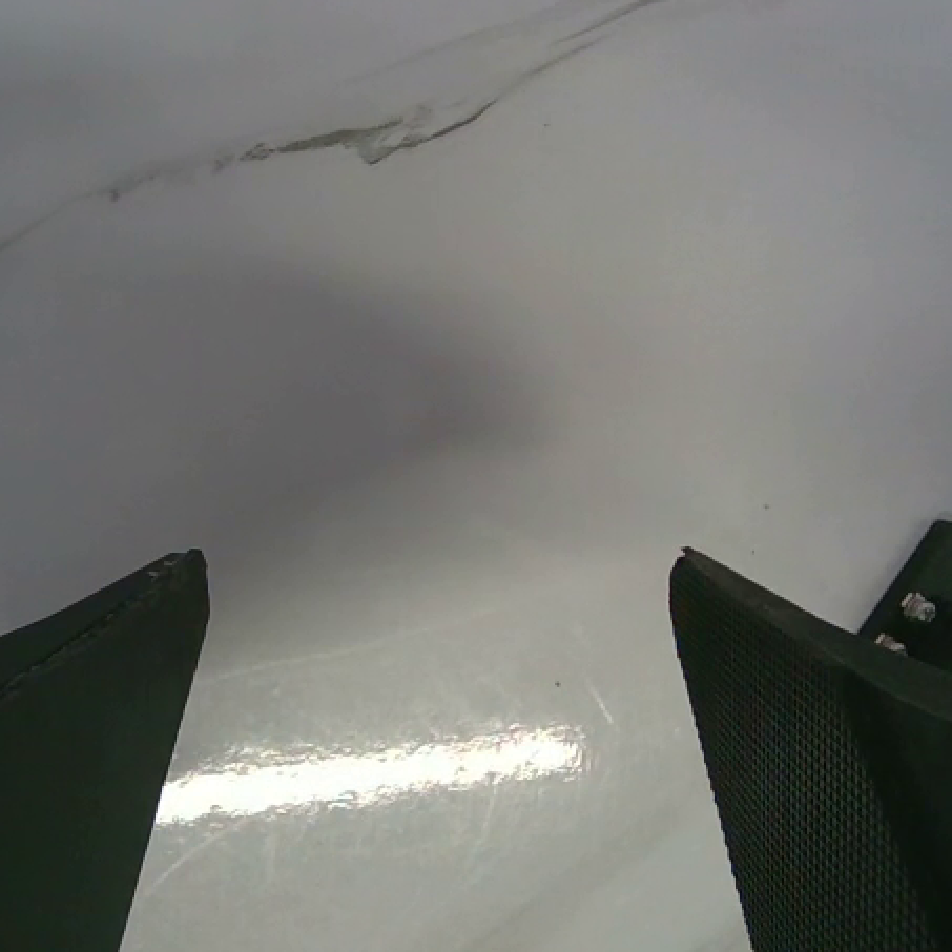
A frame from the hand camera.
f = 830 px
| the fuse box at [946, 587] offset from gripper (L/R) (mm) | 158 to the right |
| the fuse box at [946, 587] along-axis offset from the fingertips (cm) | 4.5 |
